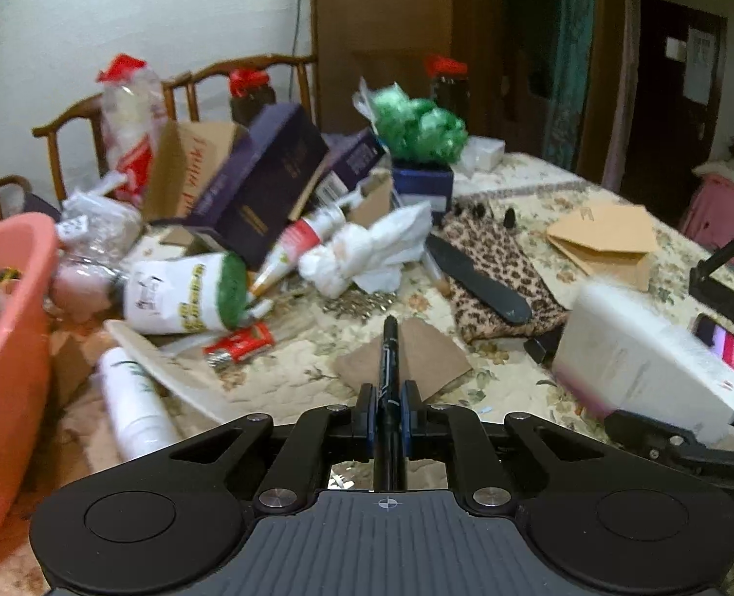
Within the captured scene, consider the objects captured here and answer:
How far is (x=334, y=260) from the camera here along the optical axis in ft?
0.795

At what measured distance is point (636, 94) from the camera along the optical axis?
1693 millimetres

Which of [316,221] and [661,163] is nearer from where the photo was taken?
[316,221]

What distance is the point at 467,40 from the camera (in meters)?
0.633

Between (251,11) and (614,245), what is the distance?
4.663 feet

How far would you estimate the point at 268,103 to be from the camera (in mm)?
439

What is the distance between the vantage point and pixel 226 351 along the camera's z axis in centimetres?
22.3

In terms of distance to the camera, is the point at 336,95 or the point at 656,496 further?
the point at 336,95

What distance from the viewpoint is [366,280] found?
26.4cm

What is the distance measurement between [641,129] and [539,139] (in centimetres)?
185.9

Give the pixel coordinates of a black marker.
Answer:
(389, 359)

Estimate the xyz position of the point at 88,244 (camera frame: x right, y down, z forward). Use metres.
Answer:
(-0.276, -0.054, 0.279)

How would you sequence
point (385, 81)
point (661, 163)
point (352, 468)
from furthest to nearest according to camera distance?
point (661, 163) → point (385, 81) → point (352, 468)

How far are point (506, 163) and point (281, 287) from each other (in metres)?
0.446

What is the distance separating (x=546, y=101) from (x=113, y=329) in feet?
3.932

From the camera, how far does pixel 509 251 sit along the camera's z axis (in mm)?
290

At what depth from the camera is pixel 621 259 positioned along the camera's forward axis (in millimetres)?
280

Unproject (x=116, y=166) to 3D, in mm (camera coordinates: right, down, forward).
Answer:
(-364, -189, 407)
